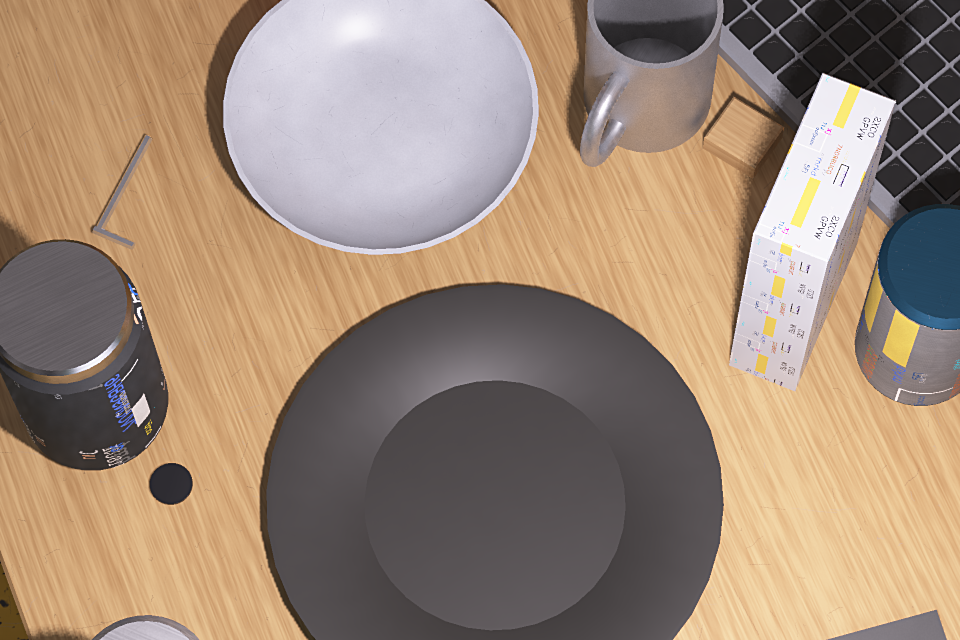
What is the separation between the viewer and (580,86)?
168.1 centimetres

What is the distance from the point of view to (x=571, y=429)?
5.277 ft

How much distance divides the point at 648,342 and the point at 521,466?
3.65 inches

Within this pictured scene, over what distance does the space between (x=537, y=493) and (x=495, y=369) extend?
0.070 m

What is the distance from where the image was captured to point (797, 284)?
1.486 metres

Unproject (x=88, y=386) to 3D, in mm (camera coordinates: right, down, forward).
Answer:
(-188, 32, 1490)

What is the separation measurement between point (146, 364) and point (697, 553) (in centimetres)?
29.4

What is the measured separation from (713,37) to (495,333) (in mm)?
192

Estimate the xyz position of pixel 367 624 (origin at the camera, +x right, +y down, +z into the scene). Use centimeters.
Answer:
(-5.7, 15.4, 156.6)

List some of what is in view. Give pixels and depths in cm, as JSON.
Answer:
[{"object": "mug", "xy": [643, 90], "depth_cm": 159.4}, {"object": "jar", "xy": [79, 355], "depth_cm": 147.6}]

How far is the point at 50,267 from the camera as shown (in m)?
1.492

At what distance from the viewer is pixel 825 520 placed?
1.594m

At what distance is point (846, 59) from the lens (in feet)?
5.478

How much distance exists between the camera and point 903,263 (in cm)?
151.2

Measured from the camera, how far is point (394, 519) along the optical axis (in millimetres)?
1592
